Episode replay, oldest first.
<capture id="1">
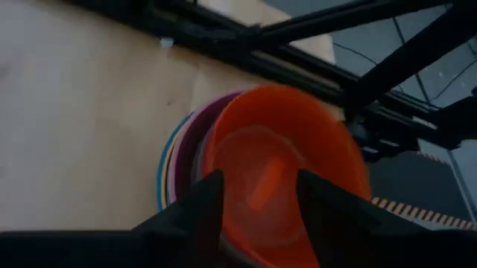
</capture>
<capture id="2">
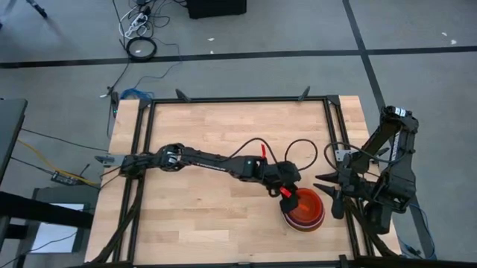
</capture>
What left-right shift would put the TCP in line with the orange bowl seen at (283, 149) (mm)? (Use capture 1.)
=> right 24 millimetres
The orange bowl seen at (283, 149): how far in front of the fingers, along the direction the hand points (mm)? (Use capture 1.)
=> 80 millimetres
